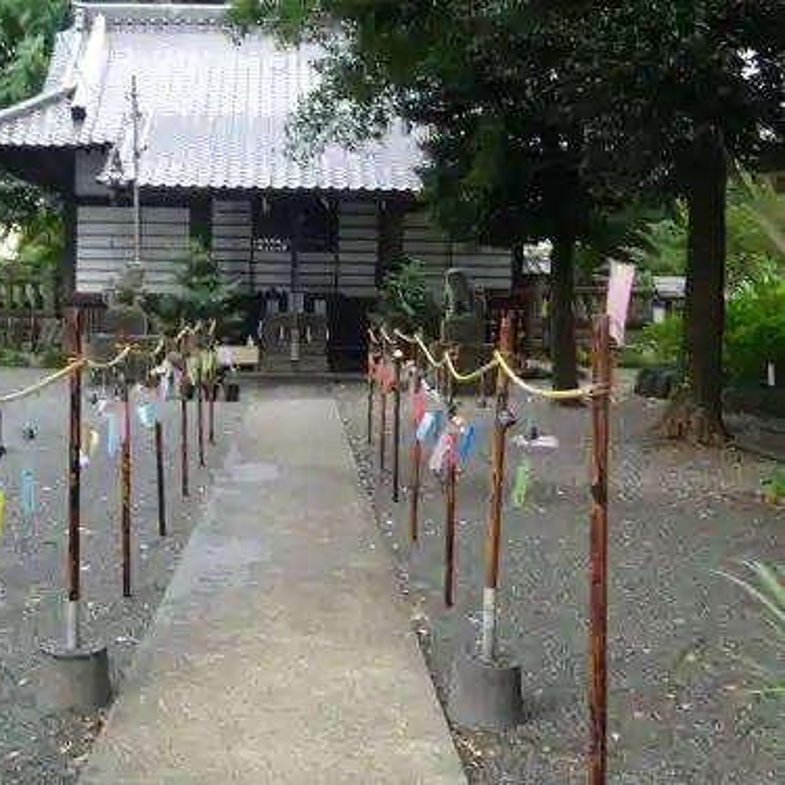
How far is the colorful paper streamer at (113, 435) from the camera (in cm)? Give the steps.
Opposite edges: (113, 416), (112, 454)
Real size ≈ 19.3 cm
Size in the image = sqrt((113 - 112)^2 + (454 - 416)^2) = 38 px
Focal length ≈ 1160 px
Distance from the camera = focal length * real size / size in the image = 1160 * 19.3 / 38 = 589.2 cm
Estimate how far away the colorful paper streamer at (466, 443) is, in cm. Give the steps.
Opposite edges: (471, 425), (461, 460)
Real size ≈ 16.7 cm
Size in the image = sqrt((471 - 461)^2 + (460 - 425)^2) = 36 px
Distance from the camera = focal length * real size / size in the image = 1160 * 16.7 / 36 = 538.1 cm
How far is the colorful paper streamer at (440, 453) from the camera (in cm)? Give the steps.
Opposite edges: (454, 433), (433, 471)
Real size ≈ 19.3 cm
Size in the image = sqrt((454 - 433)^2 + (471 - 433)^2) = 43 px
Distance from the camera = focal length * real size / size in the image = 1160 * 19.3 / 43 = 520.7 cm
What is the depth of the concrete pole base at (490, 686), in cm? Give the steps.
Opposite edges: (478, 654), (478, 731)
Real size ≈ 26.7 cm
Size in the image = 731 - 654 = 77 px
Distance from the camera = focal length * real size / size in the image = 1160 * 26.7 / 77 = 402.2 cm
